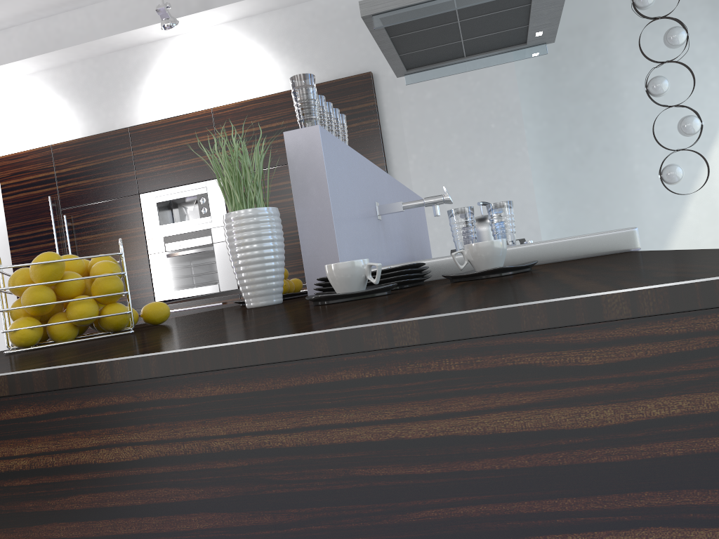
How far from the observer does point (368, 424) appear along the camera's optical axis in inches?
19.5

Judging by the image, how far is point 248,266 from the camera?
155 centimetres

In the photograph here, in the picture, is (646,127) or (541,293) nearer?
(541,293)

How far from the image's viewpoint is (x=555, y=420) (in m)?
0.46

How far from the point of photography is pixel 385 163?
497 cm

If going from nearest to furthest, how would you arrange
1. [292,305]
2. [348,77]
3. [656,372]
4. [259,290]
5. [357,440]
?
[656,372], [357,440], [292,305], [259,290], [348,77]

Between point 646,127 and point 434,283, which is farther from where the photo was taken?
point 646,127

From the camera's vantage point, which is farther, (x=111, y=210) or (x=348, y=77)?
(x=111, y=210)

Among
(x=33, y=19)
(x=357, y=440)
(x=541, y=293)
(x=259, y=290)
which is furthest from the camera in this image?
(x=33, y=19)

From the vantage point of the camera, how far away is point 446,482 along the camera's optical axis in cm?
48

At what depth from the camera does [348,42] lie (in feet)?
16.6

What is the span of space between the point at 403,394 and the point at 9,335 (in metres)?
0.80

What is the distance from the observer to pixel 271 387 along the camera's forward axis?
0.51 meters

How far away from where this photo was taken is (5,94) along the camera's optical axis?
229 inches

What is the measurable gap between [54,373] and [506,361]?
391 mm

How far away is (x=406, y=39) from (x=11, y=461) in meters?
2.96

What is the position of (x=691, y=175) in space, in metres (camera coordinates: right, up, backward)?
(2.83, 0.81, -5.32)

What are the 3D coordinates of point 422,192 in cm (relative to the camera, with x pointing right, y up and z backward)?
(50, 61, -497)

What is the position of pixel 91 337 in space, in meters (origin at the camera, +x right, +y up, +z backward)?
(-0.45, -0.11, -1.04)

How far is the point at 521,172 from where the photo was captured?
4.79 meters

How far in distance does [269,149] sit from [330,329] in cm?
485

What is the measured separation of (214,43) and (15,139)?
215 cm

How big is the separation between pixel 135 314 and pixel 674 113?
17.4 feet
